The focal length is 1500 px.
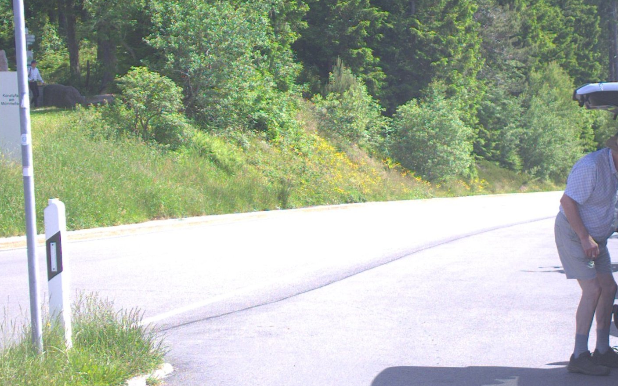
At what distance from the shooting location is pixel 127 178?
39.7 m

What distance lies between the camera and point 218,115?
5441 cm

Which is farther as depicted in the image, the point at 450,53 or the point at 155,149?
the point at 450,53

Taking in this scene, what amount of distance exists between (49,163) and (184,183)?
612cm

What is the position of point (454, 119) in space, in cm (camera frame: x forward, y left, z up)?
(7208, -700, 352)

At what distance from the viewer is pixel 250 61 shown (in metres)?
50.8

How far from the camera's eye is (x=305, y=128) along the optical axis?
5889cm

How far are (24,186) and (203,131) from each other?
14.4m

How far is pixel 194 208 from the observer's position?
42216 millimetres

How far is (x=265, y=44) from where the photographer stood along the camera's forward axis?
5049 cm

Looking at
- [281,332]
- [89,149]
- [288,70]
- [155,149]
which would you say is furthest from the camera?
[288,70]

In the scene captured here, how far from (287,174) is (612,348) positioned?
42.8 metres

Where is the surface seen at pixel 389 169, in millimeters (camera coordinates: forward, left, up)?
(65030, -3483, 1014)

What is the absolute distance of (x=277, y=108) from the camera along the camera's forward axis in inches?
2243

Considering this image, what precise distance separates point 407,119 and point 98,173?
41.5m

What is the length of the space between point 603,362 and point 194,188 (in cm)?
3290

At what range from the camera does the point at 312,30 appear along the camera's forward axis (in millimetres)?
75009

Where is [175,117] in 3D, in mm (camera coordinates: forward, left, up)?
(46799, 4171, 2351)

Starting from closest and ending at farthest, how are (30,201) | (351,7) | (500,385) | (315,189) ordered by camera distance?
1. (500,385)
2. (30,201)
3. (315,189)
4. (351,7)

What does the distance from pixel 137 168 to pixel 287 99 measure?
18.1 m

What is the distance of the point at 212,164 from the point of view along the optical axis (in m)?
46.5

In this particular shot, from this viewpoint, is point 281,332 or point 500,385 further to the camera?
point 281,332

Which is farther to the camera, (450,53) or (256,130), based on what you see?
(450,53)
